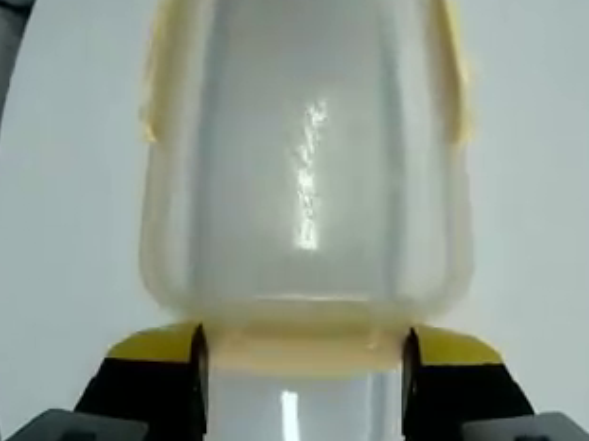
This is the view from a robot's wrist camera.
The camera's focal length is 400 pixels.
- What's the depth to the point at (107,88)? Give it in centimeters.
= 21.7
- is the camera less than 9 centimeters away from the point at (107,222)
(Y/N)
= N
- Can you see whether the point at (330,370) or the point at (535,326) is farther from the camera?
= point at (535,326)
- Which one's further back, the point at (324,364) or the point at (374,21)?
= point at (374,21)
